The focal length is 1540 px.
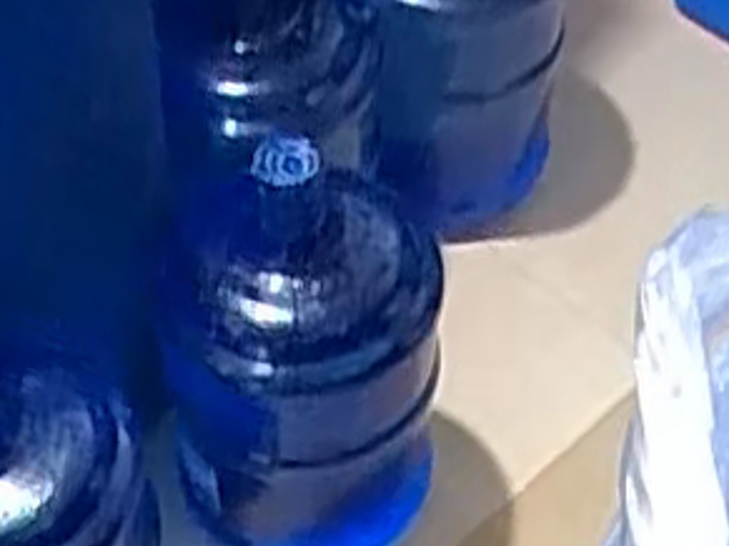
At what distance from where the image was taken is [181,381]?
1.372 meters

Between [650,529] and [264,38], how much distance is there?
1.345m

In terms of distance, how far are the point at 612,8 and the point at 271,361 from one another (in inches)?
46.08

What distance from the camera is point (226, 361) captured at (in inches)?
52.39

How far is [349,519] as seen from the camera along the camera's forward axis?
56.49 inches

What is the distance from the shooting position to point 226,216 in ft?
4.475

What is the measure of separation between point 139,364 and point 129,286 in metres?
0.073

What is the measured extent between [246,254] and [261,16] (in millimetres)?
356

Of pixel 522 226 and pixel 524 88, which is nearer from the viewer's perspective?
pixel 524 88

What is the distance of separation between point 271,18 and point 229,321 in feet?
1.389

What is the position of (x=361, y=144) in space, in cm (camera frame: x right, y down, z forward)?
(-0.3, -12.1, 146.0)

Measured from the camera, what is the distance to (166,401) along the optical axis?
4.632 ft

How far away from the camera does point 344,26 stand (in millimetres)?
1712

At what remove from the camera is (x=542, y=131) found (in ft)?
5.803

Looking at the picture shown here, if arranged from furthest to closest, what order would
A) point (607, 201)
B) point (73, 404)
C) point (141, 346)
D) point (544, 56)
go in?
1. point (607, 201)
2. point (544, 56)
3. point (141, 346)
4. point (73, 404)

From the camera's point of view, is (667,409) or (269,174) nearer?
(667,409)

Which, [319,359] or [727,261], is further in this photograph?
[319,359]

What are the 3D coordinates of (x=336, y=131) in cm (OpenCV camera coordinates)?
(-2.6, -13.4, 146.3)

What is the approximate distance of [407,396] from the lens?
1.328m

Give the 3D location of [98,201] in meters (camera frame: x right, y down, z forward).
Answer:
(-0.248, -0.067, 1.434)

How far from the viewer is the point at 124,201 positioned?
1.418 metres

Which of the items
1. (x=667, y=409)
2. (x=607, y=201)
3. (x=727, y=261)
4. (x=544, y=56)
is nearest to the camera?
(x=667, y=409)

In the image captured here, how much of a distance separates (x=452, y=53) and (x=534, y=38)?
8.8 cm
